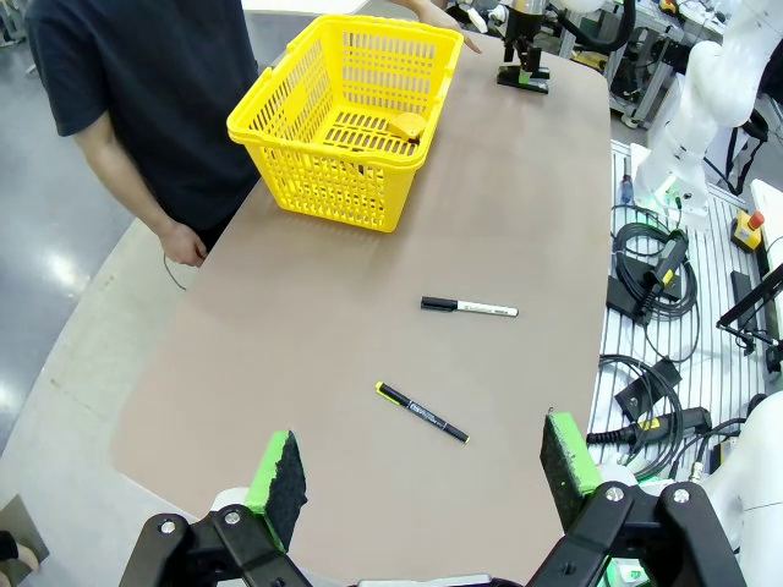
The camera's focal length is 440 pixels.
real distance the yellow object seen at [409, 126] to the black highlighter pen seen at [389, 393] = 474 mm
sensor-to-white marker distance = 605 mm
